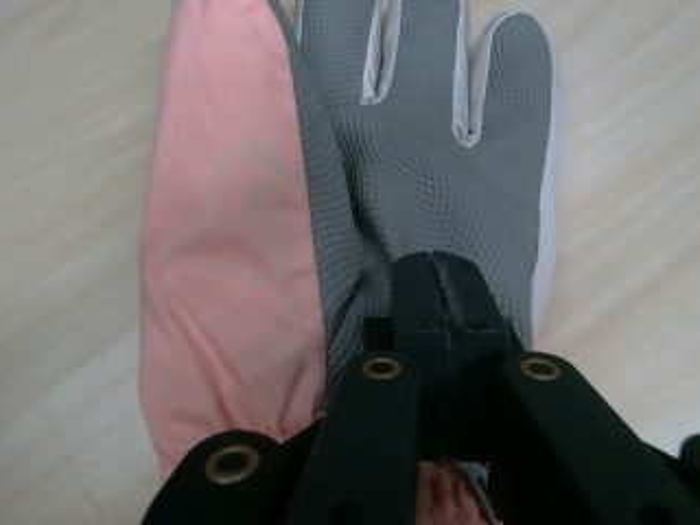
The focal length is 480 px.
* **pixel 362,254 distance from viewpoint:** 13 cm
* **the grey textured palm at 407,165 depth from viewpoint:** 13 cm
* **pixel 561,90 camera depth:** 16 cm
